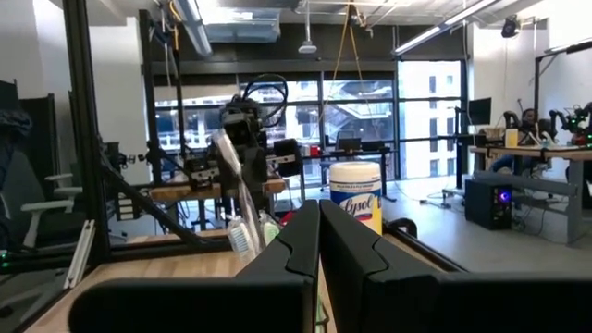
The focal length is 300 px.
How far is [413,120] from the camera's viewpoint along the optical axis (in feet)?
16.612

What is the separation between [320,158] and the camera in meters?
4.324

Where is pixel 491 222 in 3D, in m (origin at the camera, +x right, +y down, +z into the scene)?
(1.970, 0.585, 2.995)

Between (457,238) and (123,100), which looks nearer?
(457,238)

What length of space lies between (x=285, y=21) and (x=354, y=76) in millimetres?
1383

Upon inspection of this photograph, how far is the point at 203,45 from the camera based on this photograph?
13.664 ft

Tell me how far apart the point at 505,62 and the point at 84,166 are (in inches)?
239.53

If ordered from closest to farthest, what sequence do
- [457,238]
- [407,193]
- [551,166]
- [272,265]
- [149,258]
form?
[272,265] < [149,258] < [457,238] < [551,166] < [407,193]

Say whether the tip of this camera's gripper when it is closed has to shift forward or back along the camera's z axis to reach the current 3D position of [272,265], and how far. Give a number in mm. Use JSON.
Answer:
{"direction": "back", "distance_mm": 47}

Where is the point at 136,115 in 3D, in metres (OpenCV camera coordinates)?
(-1.818, -0.561, 3.451)

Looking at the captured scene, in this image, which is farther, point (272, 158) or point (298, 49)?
point (298, 49)

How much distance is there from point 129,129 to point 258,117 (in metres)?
3.499

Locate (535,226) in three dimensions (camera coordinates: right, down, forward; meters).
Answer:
(2.305, 0.596, 2.864)

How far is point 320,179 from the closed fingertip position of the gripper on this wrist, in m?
4.517

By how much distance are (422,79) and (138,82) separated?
426.4 cm

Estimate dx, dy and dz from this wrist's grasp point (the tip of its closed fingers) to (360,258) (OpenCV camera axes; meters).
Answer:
(0.004, 0.002, -0.044)

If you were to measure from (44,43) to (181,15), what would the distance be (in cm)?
156.2

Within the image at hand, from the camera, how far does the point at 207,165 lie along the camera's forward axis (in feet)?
6.062

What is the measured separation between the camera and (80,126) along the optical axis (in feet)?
2.203

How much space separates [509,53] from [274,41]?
3885mm

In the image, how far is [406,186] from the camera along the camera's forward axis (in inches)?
189.48

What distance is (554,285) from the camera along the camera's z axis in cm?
3.5

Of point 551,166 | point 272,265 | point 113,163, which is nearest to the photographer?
point 272,265

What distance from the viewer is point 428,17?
4.624m

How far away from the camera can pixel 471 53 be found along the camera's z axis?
4.920 m

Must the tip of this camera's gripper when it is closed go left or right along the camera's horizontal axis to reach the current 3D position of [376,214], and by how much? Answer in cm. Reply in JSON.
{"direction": "right", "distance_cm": 15.4}

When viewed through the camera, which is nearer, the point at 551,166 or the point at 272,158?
the point at 272,158
